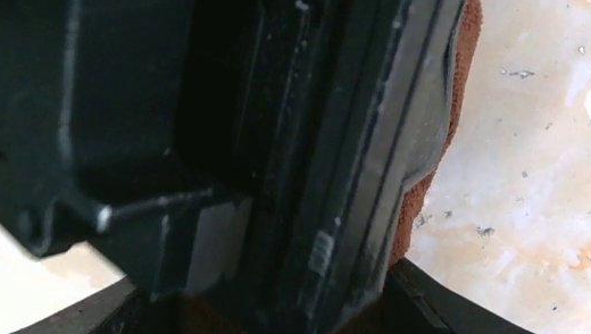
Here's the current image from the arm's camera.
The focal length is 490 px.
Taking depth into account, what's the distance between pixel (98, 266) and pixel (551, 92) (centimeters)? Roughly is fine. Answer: Around 16 cm
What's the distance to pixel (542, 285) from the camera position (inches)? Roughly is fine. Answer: Around 7 in
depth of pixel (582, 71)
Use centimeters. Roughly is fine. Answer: Around 15 cm
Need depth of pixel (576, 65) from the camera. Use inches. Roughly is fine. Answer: Around 6 in
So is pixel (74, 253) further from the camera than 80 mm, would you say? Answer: Yes
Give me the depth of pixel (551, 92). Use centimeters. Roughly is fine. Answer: Around 16 cm
